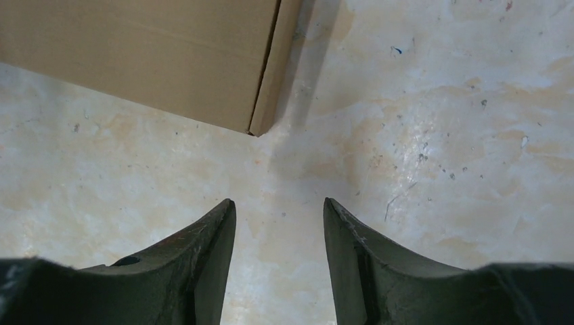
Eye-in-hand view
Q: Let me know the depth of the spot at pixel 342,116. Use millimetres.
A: Its depth is about 172 millimetres.
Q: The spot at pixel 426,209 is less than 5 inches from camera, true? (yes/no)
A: no
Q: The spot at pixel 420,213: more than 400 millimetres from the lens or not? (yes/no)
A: no
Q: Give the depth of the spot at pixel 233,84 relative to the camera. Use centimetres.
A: It's roughly 14.7 centimetres from the lens.
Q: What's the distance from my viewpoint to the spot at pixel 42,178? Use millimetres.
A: The spot at pixel 42,178 sits about 232 millimetres away.
